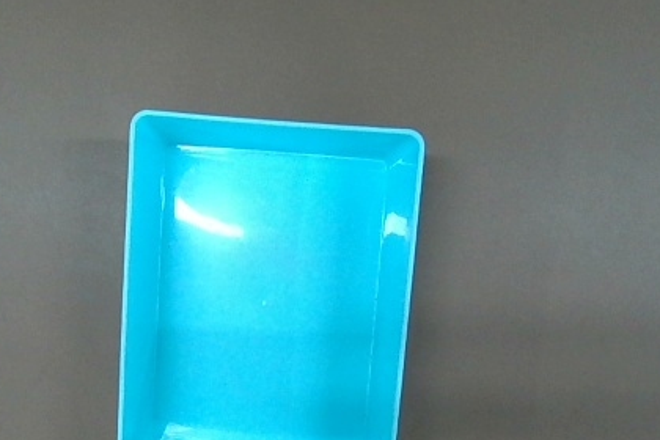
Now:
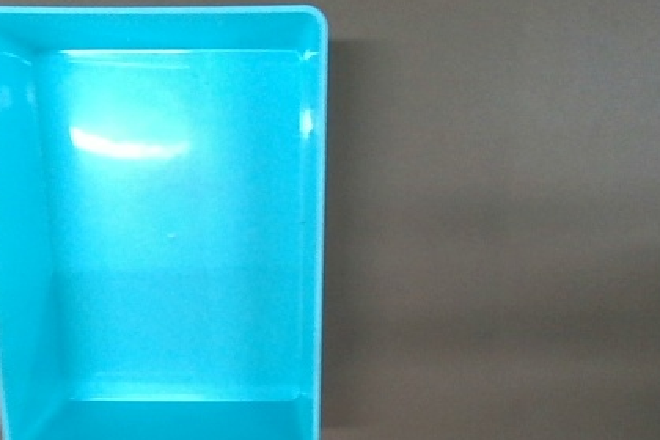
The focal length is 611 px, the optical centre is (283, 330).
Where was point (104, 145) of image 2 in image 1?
[214, 224]
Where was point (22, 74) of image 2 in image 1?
[160, 162]
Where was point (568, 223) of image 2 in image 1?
[598, 315]
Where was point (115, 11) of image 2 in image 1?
[258, 123]
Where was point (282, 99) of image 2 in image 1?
[367, 198]
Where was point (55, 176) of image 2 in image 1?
[171, 246]
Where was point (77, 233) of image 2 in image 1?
[184, 295]
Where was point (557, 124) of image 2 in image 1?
[590, 233]
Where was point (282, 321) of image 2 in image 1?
[352, 383]
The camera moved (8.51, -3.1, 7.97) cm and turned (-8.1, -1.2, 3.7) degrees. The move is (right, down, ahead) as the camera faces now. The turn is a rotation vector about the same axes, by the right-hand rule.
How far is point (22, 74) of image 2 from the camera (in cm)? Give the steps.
In image 1: (160, 162)
Lens distortion: small
Without the rotation = (160, 162) rotated by (8.1, 1.2, -3.7) degrees = (154, 74)
Disparity in x = 154 - 22 = 132 px
Pixels from centre = 154 - 283 = -129 px
Depth = (focal length * move right - pixels from centre * move ahead) / disparity = (611 * 8.51 - (-129) * 7.97) / 132 = (5199.61 - (-1028.13)) / 132 = 6227.74 / 132 = 47.2 cm
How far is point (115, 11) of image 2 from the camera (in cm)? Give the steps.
In image 1: (258, 123)
Lens distortion: small
Without the rotation = (258, 123) rotated by (8.1, 1.2, -3.7) degrees = (253, 23)
Disparity in x = 253 - 115 = 138 px
Pixels from centre = 253 - 283 = -30 px
Depth = (focal length * move right - pixels from centre * move ahead) / disparity = (611 * 8.51 - (-30) * 7.97) / 138 = (5199.61 - (-239.1)) / 138 = 5438.71 / 138 = 39.4 cm
